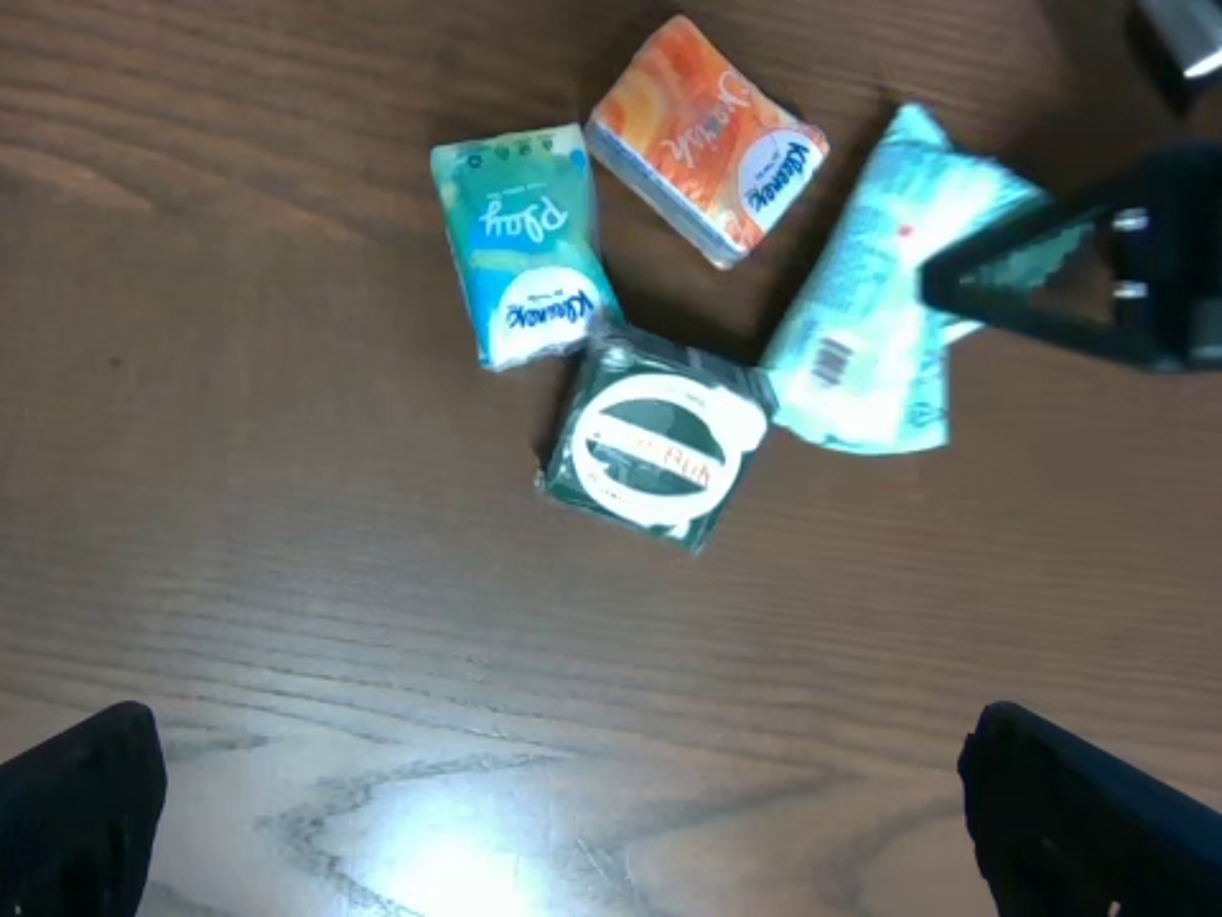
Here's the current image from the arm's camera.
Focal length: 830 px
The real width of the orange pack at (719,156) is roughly 0.07 m.
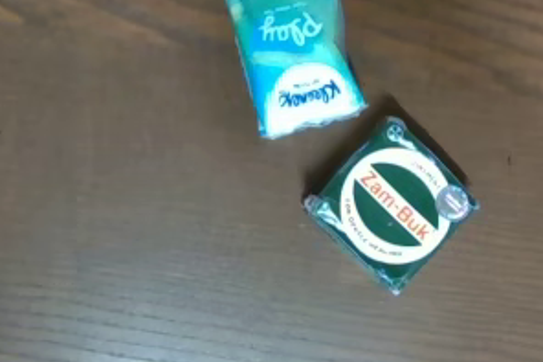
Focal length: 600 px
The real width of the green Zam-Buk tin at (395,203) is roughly 0.06 m.
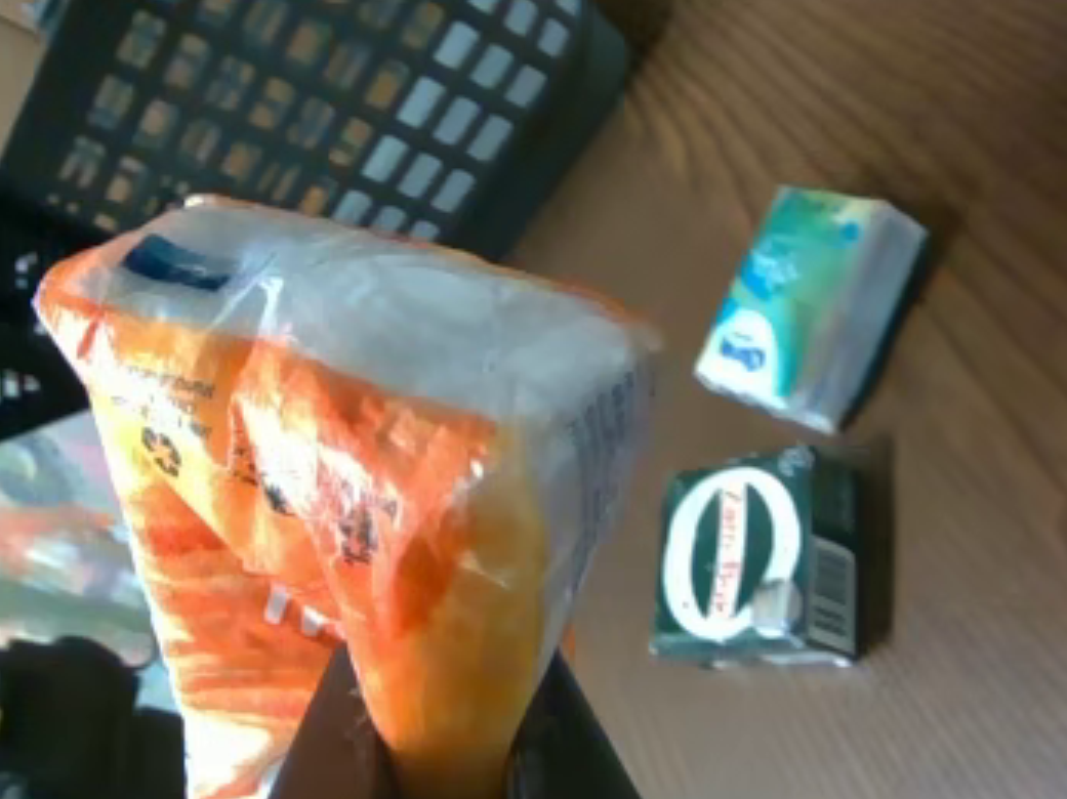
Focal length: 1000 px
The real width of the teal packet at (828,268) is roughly 0.05 m.
